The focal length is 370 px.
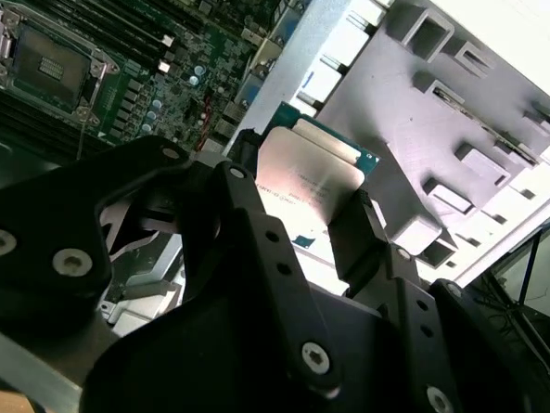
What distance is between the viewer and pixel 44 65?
1.013 ft

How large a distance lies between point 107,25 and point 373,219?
27.8 cm

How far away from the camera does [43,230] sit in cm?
6.7

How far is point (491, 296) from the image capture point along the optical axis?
4.444 ft

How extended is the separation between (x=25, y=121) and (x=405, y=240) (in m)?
0.348

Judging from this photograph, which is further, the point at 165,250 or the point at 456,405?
the point at 165,250

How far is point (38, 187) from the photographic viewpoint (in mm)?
76

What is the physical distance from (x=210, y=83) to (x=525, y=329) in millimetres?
1336

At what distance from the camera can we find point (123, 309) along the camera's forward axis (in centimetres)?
26.3

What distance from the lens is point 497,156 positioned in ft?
1.227

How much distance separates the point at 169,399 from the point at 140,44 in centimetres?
31.0

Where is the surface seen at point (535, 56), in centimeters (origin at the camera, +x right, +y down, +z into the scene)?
(23.2, -13.4, 32.5)

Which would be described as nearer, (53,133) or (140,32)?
(140,32)

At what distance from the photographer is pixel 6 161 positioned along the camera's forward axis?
0.331 metres

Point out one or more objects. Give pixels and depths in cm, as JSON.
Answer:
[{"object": "cpu", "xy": [307, 181], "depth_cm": 14.7}]

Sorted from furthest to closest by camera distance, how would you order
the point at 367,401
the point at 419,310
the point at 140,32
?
the point at 140,32 > the point at 419,310 > the point at 367,401

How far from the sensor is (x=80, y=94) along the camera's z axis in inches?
12.63

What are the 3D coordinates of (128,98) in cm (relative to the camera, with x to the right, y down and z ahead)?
(-13.1, -9.6, 32.3)
